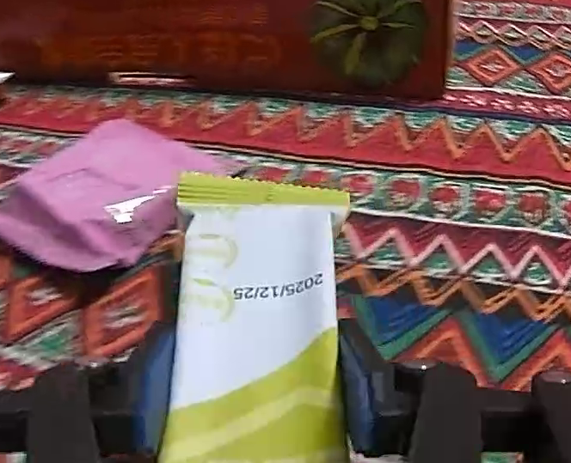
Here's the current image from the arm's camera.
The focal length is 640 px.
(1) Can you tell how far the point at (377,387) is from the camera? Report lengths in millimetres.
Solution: It's about 104 mm away.
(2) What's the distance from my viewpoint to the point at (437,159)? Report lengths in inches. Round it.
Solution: Close to 10 in.
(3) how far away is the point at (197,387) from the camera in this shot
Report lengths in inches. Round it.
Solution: Somewhere near 5 in.
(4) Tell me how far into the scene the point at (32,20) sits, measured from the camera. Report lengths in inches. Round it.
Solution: 13 in from the camera.
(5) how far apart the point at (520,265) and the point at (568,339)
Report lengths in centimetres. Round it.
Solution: Somewhere around 4 cm.
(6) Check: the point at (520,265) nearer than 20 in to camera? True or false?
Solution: true
